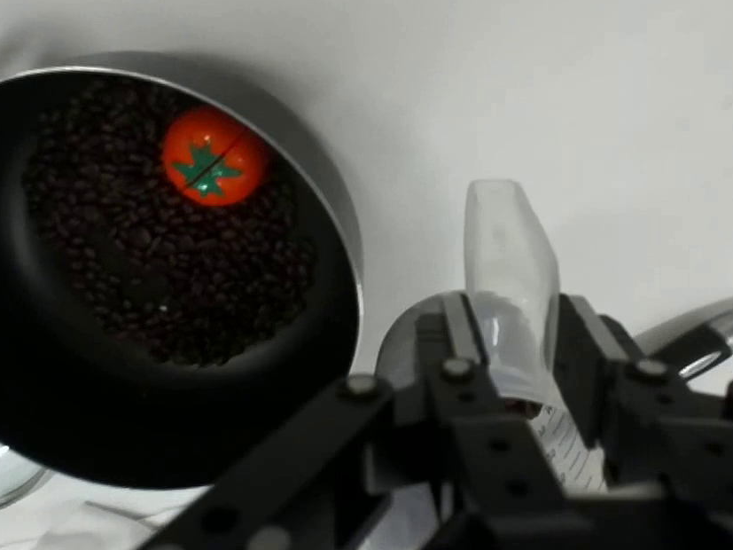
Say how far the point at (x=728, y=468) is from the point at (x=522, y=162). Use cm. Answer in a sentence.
A string stretched from the point at (x=728, y=468) to the point at (x=522, y=162) would measure 33.4 cm.
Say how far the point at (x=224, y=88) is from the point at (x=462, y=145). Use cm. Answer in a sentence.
A string stretched from the point at (x=224, y=88) to the point at (x=462, y=145) would measure 14.9 cm.
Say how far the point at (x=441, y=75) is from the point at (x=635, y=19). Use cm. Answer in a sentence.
A string stretched from the point at (x=441, y=75) to the point at (x=635, y=19) would measure 11.5 cm.
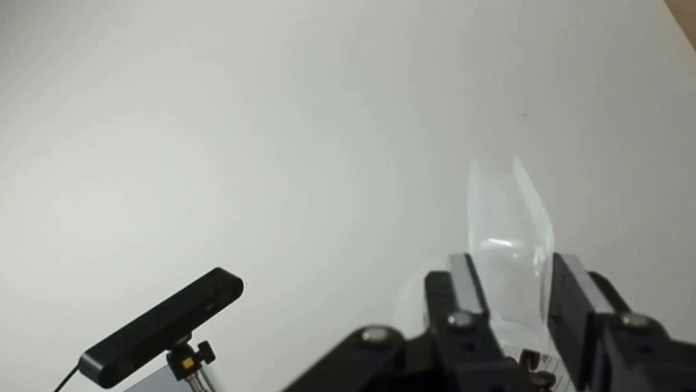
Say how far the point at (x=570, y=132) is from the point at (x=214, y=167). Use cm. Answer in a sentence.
A string stretched from the point at (x=570, y=132) to the point at (x=214, y=167) would measure 89.8 cm.
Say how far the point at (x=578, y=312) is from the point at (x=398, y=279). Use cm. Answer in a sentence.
A string stretched from the point at (x=578, y=312) to the point at (x=398, y=279) would measure 129.3 cm.
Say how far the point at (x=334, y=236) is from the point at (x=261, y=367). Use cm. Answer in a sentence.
A string stretched from the point at (x=334, y=236) to the point at (x=261, y=367) would measure 43.3 cm.
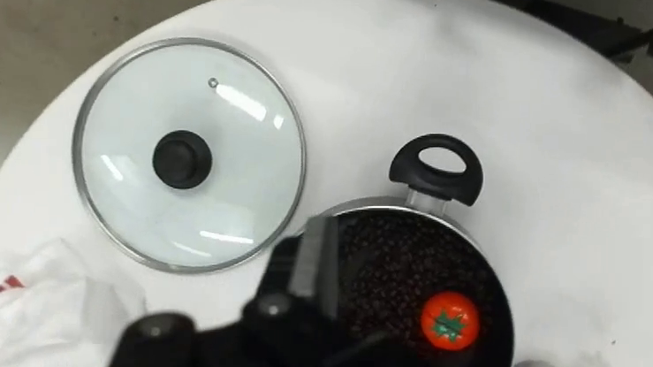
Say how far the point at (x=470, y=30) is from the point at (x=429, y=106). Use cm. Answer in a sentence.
A string stretched from the point at (x=470, y=30) to the point at (x=429, y=106) would measure 8.8 cm.
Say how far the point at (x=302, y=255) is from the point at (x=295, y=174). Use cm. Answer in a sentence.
A string stretched from the point at (x=302, y=255) to the point at (x=295, y=174) would measure 56.9 cm.
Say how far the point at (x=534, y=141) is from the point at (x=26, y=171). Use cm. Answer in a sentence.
A string stretched from the point at (x=534, y=141) to the point at (x=26, y=171) would measure 55.8 cm.
